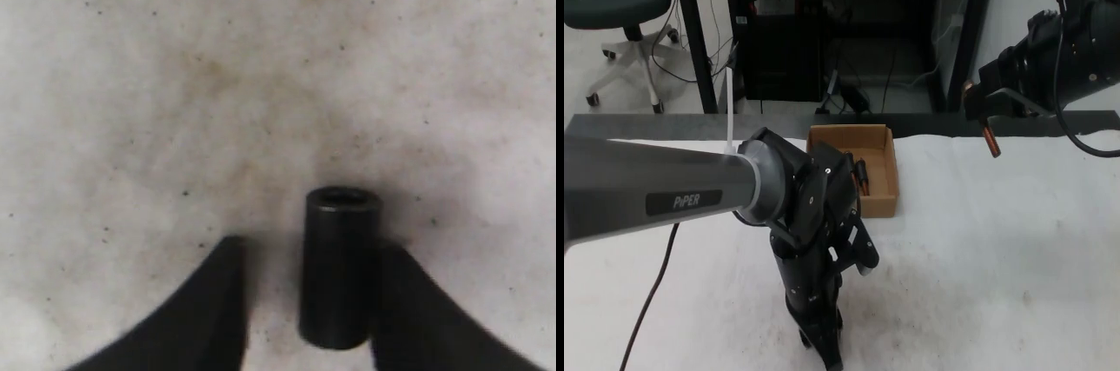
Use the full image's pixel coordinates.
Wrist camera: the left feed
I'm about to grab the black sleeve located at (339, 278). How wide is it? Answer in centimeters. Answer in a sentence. Side to side, the width of the black sleeve located at (339, 278) is about 1.8cm.
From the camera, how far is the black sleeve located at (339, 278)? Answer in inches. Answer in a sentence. The black sleeve located at (339, 278) has a depth from the camera of 4.2in.
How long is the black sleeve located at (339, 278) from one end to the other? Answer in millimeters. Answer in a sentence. The real-world length of the black sleeve located at (339, 278) comes to approximately 37mm.
